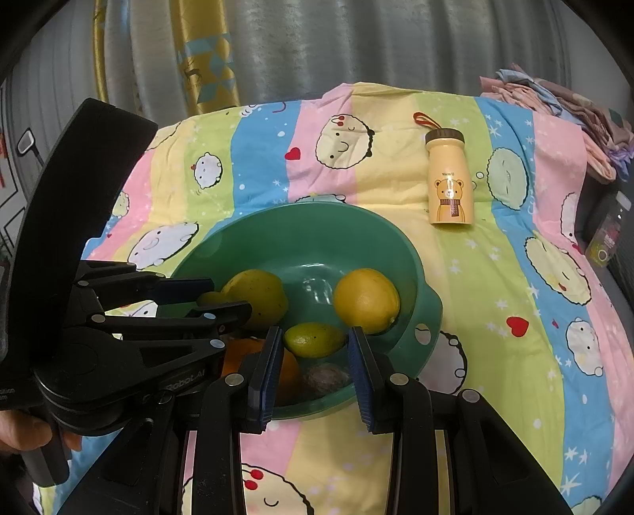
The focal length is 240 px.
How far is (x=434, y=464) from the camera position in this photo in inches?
1.60

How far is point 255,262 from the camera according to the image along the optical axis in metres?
0.264

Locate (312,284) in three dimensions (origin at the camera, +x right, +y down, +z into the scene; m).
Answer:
(-0.003, 0.015, 0.256)

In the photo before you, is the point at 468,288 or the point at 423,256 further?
the point at 423,256

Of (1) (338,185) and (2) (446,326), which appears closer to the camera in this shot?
(2) (446,326)

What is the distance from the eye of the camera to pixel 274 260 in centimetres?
26.9

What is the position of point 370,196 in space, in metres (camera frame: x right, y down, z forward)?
(0.092, -0.124, 0.389)

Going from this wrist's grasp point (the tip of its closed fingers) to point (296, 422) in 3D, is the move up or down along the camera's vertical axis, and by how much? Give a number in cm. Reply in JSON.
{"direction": "down", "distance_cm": 7.6}

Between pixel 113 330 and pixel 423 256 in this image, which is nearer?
pixel 113 330

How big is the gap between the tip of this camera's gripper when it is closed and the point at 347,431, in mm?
82

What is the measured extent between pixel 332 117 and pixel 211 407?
39.6 centimetres

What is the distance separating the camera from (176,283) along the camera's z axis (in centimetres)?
15.1

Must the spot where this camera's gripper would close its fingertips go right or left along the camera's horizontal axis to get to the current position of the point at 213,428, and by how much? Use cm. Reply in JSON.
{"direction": "left", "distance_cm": 3.0}

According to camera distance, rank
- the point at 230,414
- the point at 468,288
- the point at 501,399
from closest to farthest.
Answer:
the point at 230,414
the point at 501,399
the point at 468,288

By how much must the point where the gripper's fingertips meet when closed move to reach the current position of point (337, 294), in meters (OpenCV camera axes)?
(0.017, -0.016, 0.075)

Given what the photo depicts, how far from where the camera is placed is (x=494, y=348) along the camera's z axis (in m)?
0.170

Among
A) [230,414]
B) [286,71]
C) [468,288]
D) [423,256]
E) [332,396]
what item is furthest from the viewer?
[286,71]

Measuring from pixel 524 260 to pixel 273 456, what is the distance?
37.2 cm

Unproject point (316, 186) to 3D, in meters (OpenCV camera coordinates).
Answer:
(0.002, -0.139, 0.389)

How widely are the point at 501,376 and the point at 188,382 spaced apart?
22.5 centimetres

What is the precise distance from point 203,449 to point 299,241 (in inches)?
9.03

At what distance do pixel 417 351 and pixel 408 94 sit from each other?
0.414 m

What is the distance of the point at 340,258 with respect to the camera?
25.2 centimetres

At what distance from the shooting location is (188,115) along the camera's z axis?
0.756 meters

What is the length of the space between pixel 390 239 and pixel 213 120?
0.458 m

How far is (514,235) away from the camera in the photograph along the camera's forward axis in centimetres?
29.0

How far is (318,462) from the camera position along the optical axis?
0.130 m
